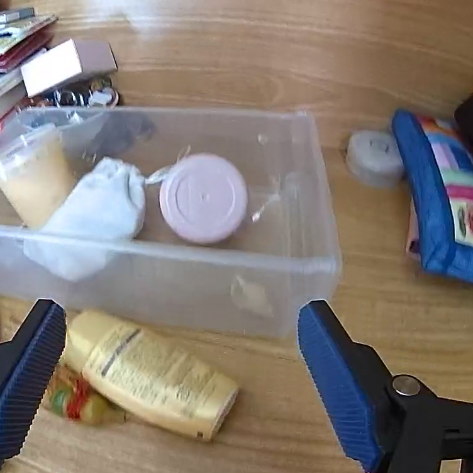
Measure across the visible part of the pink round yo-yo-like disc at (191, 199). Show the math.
Physical span ≈ 5.9 cm
Opposite edges: (160, 199), (247, 199)
Apparent span = 247 − 160 = 87 px
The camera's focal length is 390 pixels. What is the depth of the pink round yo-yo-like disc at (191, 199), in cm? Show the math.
Depth = focal length × physical span ÷ apparent span = 390 × 5.9 ÷ 87 = 26.4 cm
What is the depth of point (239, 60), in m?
0.364
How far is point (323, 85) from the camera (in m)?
0.353
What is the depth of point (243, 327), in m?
0.221
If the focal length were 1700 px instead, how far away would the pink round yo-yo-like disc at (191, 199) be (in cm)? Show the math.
Depth = focal length × physical span ÷ apparent span = 1700 × 5.9 ÷ 87 = 115.3 cm
